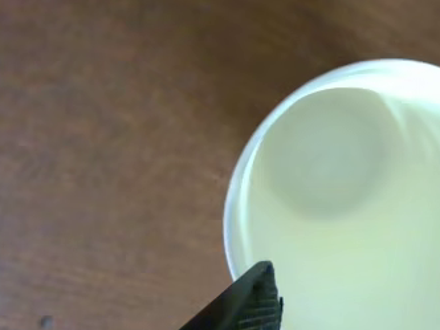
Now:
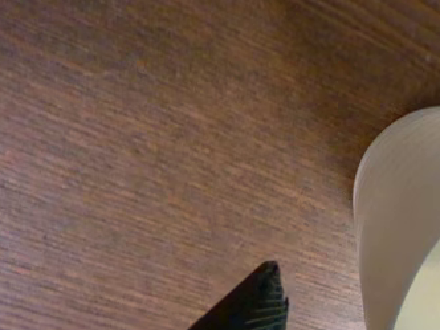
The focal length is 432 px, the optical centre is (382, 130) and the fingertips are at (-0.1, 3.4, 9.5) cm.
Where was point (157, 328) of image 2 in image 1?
[103, 299]
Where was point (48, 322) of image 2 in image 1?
[4, 300]
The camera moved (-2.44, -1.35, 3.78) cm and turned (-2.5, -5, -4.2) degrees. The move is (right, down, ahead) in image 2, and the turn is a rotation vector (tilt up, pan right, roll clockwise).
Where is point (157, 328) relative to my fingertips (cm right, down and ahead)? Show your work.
Match in image 1: (103, 299)
Lens distortion: small
Corrected for the turn = (103, 299) rotated by (2.5, 5, 4.2) degrees = (147, 252)
Parallax in y = 252 − 328 = -76 px
Pixels from centre = 252 − 130 = 122 px
Depth = (focal length × move down − pixels from centre × move ahead) / parallax = (432 × (-1.35) − 122 × 3.78) / (-76) = (-583.2 − 461.16) / (-76) = -1044.36 / (-76) = 13.7 cm
Right of the camera = (x − centre x) × depth / focal length = (157 − 382) × 13.7 / 432 = -7.1 cm
Down from the camera = (y − centre y) × depth / focal length = (328 − 130) × 13.7 / 432 = 6.3 cm
From the fingertips = (right, down, depth) − fingertips = (-7.1, 6.3, 13.7) − (-0.1, 3.4, 9.5) = (-7.0, 2.9, 4.2) cm
Would the fingertips close on that exact spot? no
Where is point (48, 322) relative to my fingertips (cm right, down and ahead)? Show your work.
Match in image 1: (4, 300)
Lens distortion: small
Corrected for the turn = (4, 300) rotated by (2.5, 5, 4.2) degrees = (61, 244)
Parallax in y = 244 − 322 = -78 px
Pixels from centre = 244 − 130 = 114 px
Depth = (focal length × move down − pixels from centre × move ahead) / parallax = (432 × (-1.35) − 114 × 3.78) / (-78) = (-583.2 − 430.92) / (-78) = -1014.12 / (-78) = 13.0 cm
Right of the camera = (x − centre x) × depth / focal length = (48 − 382) × 13.0 / 432 = -10.1 cm
Down from the camera = (y − centre y) × depth / focal length = (322 − 130) × 13.0 / 432 = 5.8 cm
From the fingertips = (right, down, depth) − fingertips = (-10.1, 5.8, 13.0) − (-0.1, 3.4, 9.5) = (-10.0, 2.4, 3.5) cm
Would the fingertips close on that exact spot? no
